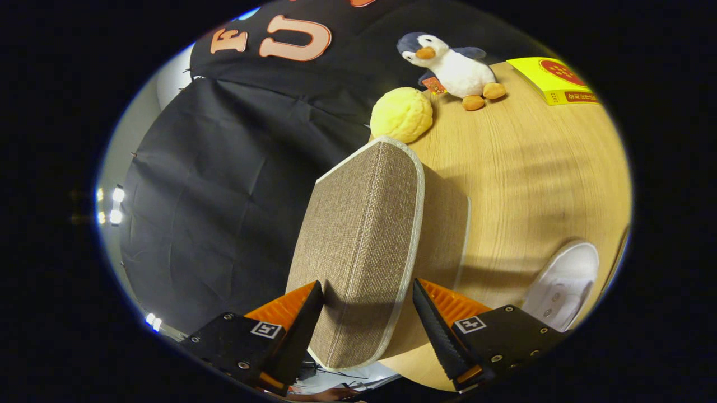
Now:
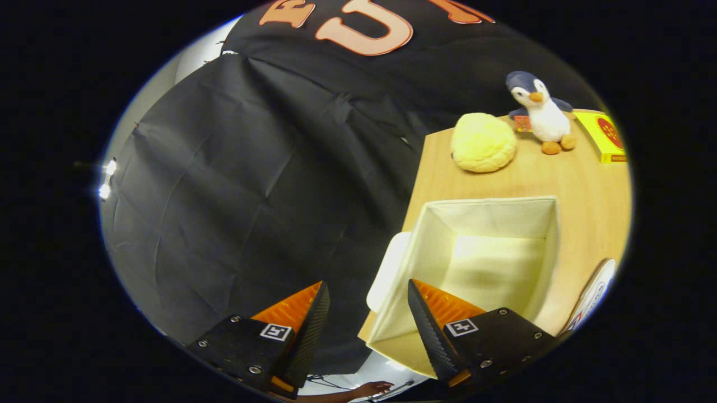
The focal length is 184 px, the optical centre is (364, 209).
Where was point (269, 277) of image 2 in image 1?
[262, 263]
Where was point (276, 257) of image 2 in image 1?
[265, 244]
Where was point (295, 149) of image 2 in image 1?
[268, 152]
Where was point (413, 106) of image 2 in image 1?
[367, 94]
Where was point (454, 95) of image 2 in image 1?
[401, 75]
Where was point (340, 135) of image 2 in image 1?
[306, 132]
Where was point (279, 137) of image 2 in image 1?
[254, 144]
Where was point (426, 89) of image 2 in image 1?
[369, 76]
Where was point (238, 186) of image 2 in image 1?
[227, 189]
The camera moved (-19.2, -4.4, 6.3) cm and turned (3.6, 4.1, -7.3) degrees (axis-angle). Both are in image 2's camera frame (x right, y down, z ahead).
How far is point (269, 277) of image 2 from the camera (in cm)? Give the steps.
Match in image 1: (262, 263)
Lens distortion: too large to triangulate
Estimated depth ≈ 62.3 cm
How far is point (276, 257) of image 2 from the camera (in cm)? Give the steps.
Match in image 1: (265, 244)
Lens distortion: too large to triangulate
Estimated depth ≈ 64.6 cm
